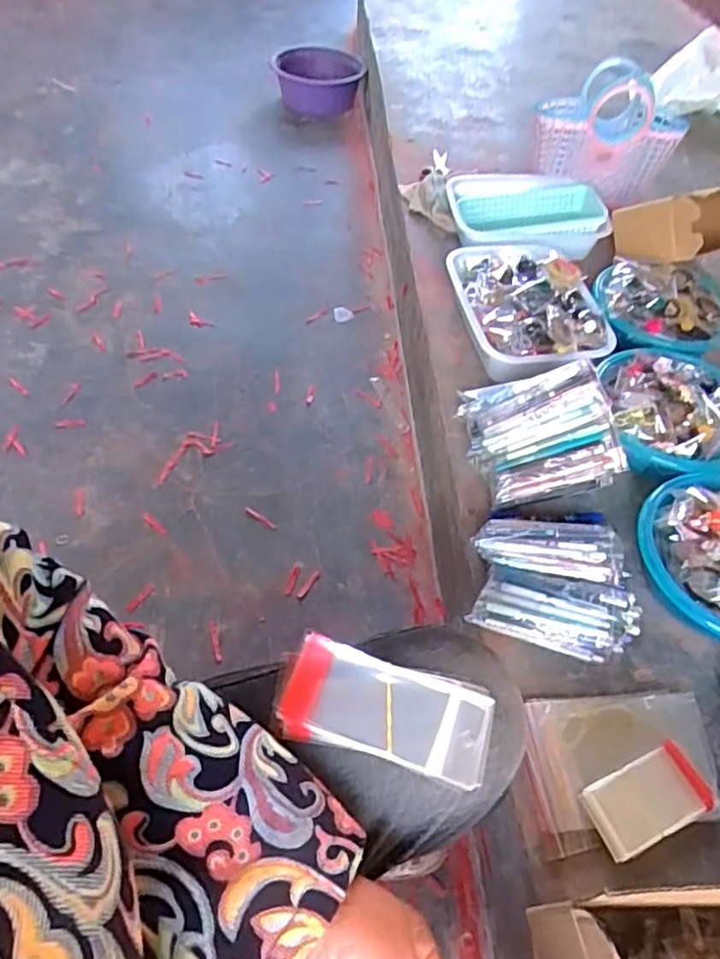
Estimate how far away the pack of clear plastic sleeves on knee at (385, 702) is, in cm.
37.1
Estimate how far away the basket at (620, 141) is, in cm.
115.8
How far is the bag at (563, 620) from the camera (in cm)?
68.7
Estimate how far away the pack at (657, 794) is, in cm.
59.6
